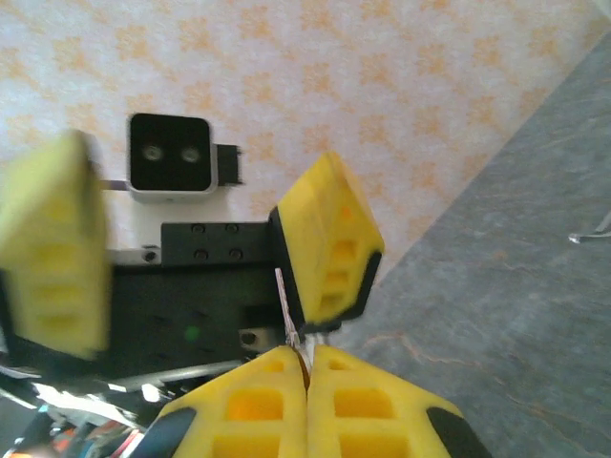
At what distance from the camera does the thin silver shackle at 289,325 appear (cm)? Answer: 16.7 cm
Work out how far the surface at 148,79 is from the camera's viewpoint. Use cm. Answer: 58.2 cm
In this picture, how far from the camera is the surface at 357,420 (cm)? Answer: 6.1 cm
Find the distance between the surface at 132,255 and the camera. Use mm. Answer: 164 mm
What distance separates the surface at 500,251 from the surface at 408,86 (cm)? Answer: 32.1 cm
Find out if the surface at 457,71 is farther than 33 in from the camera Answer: No
